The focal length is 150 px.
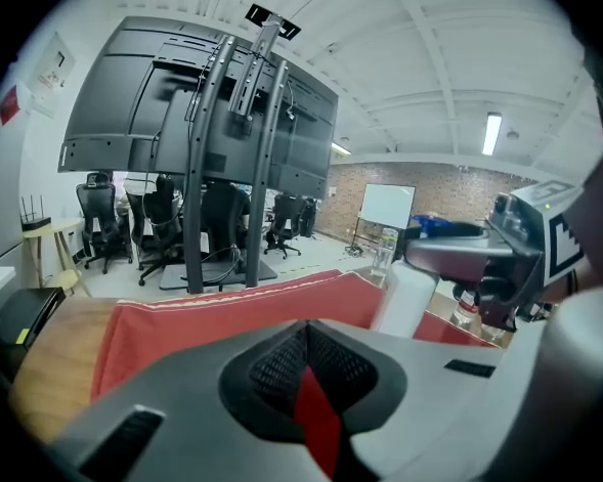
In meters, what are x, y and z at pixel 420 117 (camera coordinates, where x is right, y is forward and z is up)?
(2.184, 1.948, 2.329)

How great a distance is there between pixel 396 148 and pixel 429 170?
112.0 centimetres

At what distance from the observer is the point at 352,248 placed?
3.719 meters

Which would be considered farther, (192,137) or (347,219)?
(347,219)

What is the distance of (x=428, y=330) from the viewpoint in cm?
25.8

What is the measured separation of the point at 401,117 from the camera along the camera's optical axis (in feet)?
7.125

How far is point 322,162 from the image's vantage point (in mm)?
796

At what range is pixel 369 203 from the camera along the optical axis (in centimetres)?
353.8

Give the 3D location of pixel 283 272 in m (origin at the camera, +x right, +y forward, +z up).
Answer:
(-0.262, 2.155, -0.449)

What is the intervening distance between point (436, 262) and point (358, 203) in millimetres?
4737

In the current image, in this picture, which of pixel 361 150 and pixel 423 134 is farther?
pixel 361 150

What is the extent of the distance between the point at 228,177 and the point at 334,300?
533 mm

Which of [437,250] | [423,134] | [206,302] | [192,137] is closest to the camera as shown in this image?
[437,250]

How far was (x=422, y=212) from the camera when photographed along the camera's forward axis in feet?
9.952

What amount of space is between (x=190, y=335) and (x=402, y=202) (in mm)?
3693

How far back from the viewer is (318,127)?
71.7 centimetres

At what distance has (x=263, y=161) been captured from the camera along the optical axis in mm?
480

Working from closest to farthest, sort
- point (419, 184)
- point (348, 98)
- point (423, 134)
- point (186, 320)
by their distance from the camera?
point (186, 320) < point (348, 98) < point (423, 134) < point (419, 184)

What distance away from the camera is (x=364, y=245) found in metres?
3.895

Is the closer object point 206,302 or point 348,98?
point 206,302

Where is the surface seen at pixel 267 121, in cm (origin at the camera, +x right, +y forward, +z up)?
(-11.9, 44.7, 40.9)

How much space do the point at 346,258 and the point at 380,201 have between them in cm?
157.9

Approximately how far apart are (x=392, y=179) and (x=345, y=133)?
1.760 metres
